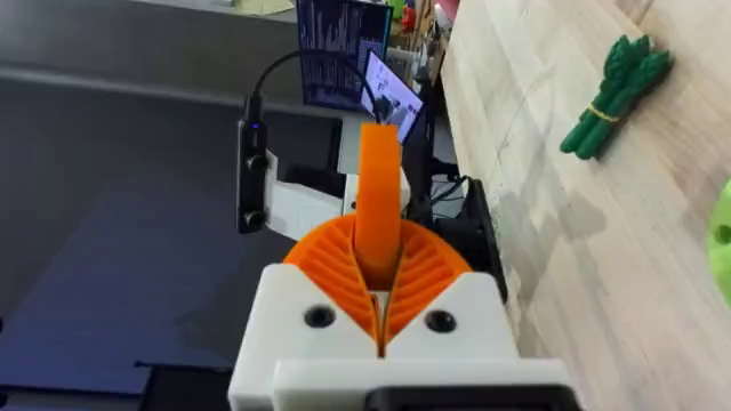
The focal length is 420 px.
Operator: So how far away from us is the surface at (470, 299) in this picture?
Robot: 4.6 inches
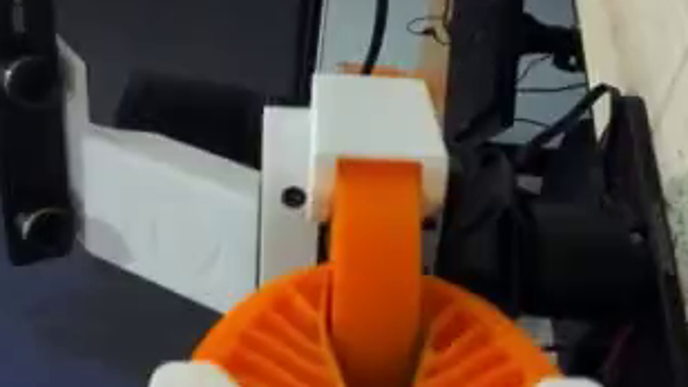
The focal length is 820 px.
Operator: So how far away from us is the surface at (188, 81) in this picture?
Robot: 14.2 inches
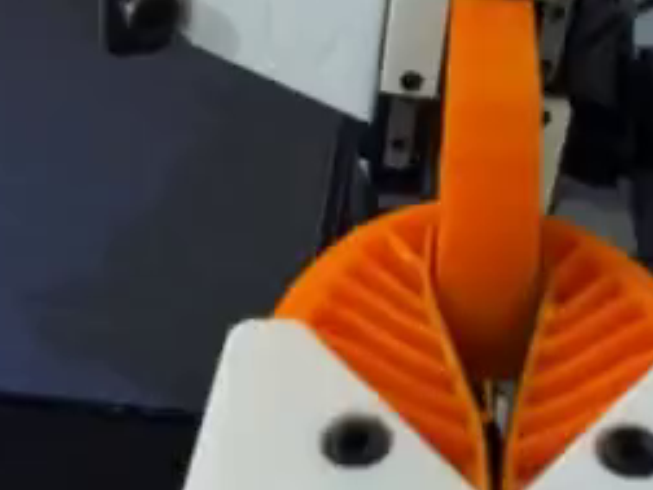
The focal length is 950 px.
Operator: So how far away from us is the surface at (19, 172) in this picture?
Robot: 97.3 inches
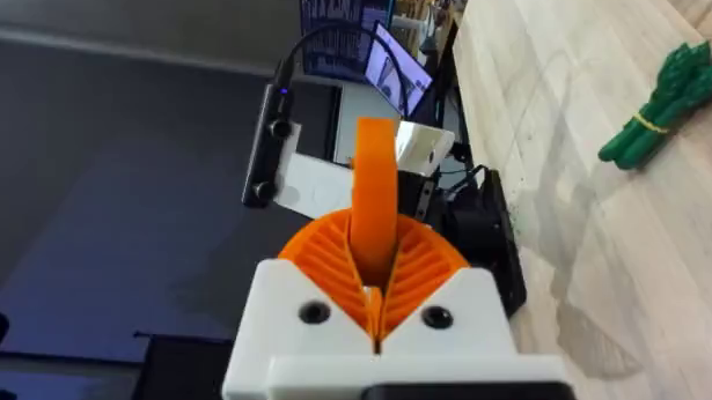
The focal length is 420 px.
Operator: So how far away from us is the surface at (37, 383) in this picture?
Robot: 78.8 inches
